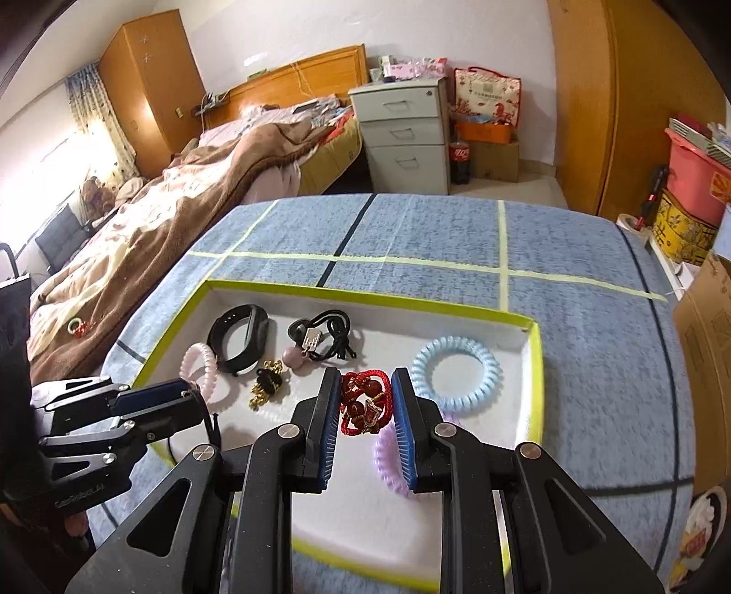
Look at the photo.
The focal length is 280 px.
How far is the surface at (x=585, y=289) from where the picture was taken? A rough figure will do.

Roughly 0.2 metres

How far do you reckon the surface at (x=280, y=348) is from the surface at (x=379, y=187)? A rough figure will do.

Roughly 1.3 metres

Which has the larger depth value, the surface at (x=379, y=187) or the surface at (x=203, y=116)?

The surface at (x=203, y=116)

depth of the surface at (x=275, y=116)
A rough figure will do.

Roughly 1.3 metres

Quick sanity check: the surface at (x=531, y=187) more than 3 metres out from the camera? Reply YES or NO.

NO

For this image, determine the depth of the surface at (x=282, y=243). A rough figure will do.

Roughly 0.3 metres

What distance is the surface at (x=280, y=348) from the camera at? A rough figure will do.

Roughly 0.2 metres

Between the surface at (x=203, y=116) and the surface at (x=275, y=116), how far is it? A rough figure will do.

Roughly 0.9 metres

